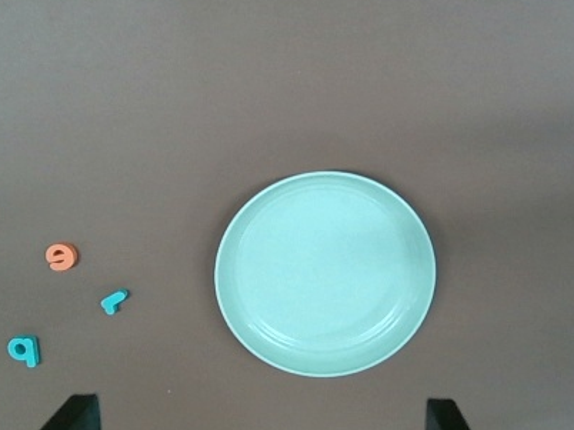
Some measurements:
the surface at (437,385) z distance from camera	55.3 cm
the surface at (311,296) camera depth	52.4 cm
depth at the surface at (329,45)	46.4 cm
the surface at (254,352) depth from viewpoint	51.8 cm
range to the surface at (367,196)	49.3 cm
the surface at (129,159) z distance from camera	49.4 cm
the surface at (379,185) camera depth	47.5 cm
